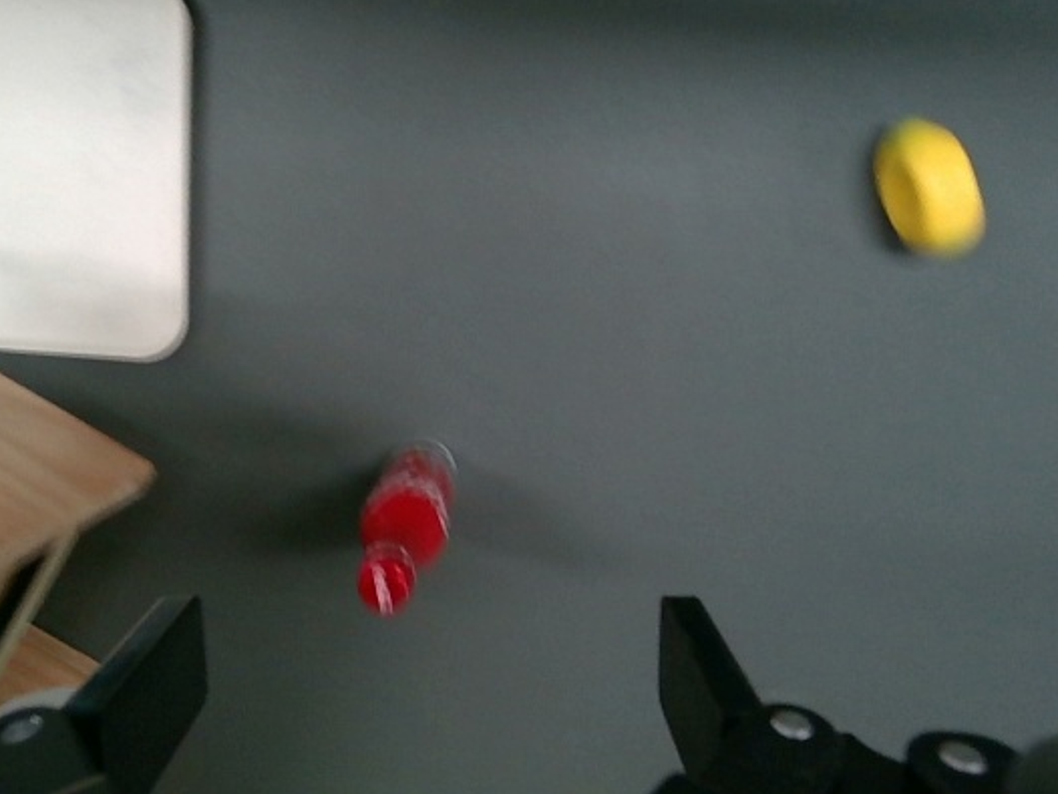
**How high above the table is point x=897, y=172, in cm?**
Its height is 3.0 cm.

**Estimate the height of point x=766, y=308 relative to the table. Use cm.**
It's 0.0 cm up.

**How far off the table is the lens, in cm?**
The camera is at 56.1 cm.

